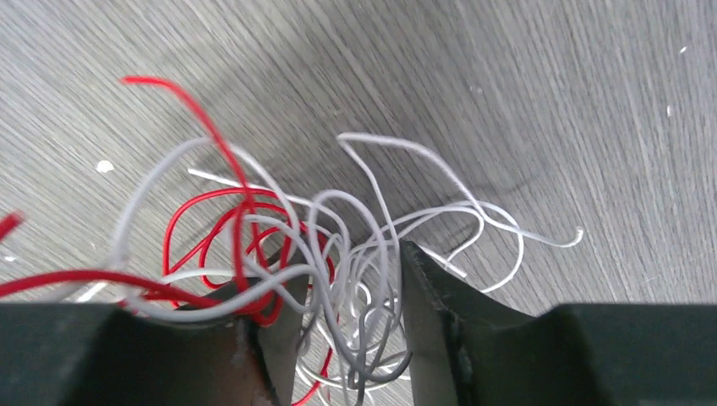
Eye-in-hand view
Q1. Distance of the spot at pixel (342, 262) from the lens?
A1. about 14.6 centimeters

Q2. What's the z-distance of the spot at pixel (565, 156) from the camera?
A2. about 14.2 centimeters

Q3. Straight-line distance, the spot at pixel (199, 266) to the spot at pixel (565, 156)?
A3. about 15.2 centimeters

